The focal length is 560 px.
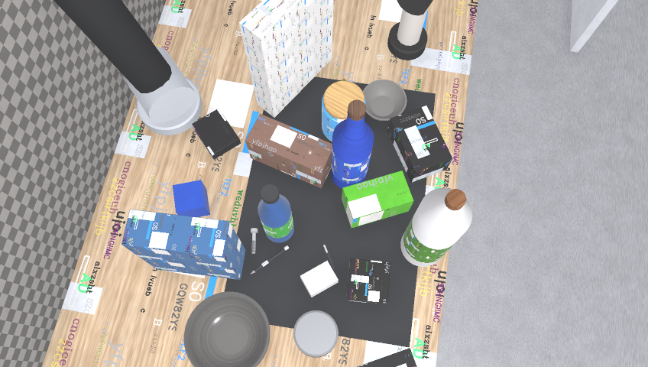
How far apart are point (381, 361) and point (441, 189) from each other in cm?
34.2

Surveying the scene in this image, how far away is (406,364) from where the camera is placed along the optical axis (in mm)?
1030

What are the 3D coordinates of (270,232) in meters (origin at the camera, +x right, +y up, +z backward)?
(-0.102, -0.095, -1.082)

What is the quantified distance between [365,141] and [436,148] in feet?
0.72

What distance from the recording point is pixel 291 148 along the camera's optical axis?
3.673 feet

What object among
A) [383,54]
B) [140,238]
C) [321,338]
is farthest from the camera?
[383,54]

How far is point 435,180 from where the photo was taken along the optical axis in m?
1.20

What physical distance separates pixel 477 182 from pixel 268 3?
4.127 feet

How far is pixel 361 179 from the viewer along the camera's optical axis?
1.15 m

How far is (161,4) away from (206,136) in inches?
14.58

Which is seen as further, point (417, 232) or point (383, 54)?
point (383, 54)

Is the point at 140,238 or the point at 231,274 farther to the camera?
the point at 231,274

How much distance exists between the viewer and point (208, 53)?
1.30m

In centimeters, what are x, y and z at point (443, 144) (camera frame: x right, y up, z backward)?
(24.5, 8.1, -115.6)

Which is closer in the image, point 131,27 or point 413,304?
point 131,27

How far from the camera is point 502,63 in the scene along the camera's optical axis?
2.18m

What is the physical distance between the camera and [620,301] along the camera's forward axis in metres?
1.88

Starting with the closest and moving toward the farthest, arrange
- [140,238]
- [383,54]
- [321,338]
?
[140,238]
[321,338]
[383,54]

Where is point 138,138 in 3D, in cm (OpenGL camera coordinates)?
(-40.4, 9.9, -122.9)

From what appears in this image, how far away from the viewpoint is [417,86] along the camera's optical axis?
50.16 inches

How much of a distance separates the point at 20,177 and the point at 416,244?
0.67m

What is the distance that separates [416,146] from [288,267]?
357 millimetres

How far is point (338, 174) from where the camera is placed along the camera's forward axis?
44.35 inches
